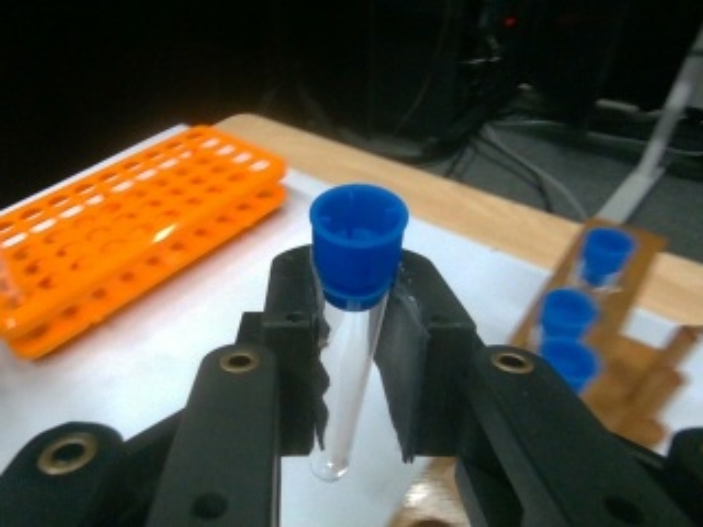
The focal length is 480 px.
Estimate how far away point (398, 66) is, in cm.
142.5
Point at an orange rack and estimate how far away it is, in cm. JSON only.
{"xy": [97, 240], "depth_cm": 33.4}
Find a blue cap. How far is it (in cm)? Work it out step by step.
Location: (356, 211)
Endpoints: (359, 185), (359, 308)
Apparent size = 308 - 185 = 123 px
Physical size ≈ 1.9 cm
Depth = focal length · physical size / apparent size = 480 · 1.9 / 123 = 7.4 cm
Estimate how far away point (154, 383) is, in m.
0.296
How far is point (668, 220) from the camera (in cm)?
132.6
